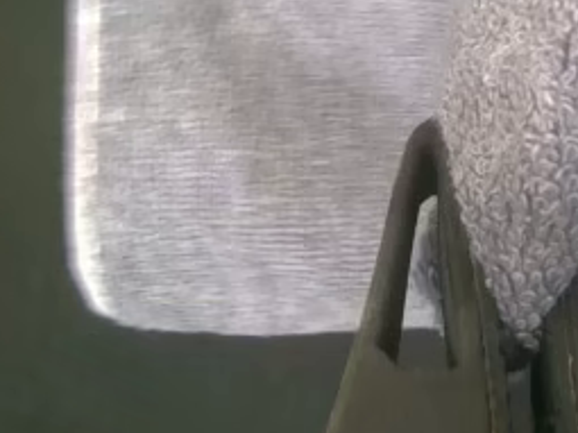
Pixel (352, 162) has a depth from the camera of 19.2 centimetres.
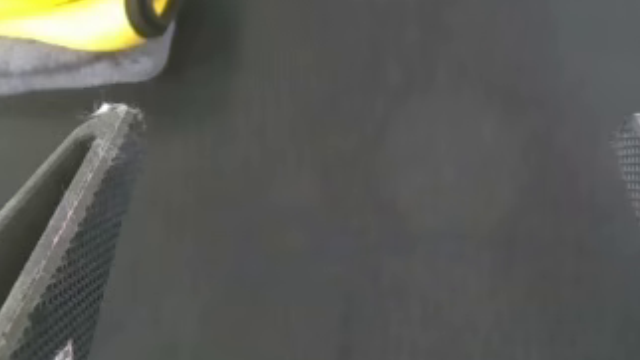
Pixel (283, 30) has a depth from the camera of 49.7 centimetres.
